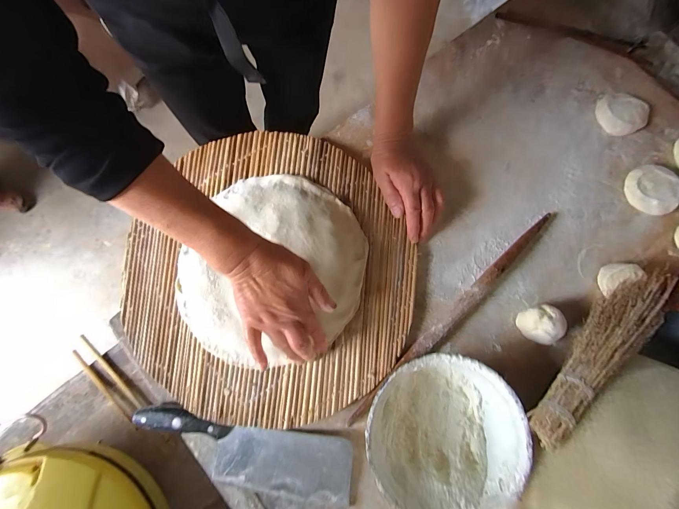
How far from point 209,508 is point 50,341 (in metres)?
0.957

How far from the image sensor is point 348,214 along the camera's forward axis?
1.418ft

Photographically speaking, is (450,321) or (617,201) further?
(617,201)

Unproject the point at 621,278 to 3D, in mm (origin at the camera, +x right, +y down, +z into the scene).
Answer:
(366, 31, 403)

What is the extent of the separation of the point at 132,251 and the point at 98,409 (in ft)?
0.932

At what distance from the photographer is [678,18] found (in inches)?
34.76

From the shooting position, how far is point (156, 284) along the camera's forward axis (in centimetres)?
41.6

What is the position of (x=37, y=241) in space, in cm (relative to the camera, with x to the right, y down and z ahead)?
(-104.1, -4.4, 107.1)

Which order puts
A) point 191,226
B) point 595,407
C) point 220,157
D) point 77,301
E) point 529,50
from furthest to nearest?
point 77,301 → point 529,50 → point 220,157 → point 595,407 → point 191,226

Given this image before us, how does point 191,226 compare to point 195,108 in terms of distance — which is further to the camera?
point 195,108

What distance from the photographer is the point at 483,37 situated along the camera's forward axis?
20.02 inches

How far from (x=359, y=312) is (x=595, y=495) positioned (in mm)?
283

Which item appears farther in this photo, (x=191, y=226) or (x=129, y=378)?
(x=129, y=378)

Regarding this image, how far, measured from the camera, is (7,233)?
1067 mm

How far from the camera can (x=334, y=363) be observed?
15.73 inches

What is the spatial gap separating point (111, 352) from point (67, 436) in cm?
13.9

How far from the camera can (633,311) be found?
36.3cm

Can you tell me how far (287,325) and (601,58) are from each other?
2.115ft

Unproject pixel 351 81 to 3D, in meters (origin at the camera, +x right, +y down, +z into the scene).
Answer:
(0.049, -0.680, 1.224)

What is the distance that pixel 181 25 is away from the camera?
0.410 metres

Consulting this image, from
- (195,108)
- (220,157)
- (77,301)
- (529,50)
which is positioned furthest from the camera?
(77,301)

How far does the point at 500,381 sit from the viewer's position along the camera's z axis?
0.349 m

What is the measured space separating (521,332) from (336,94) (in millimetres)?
1120
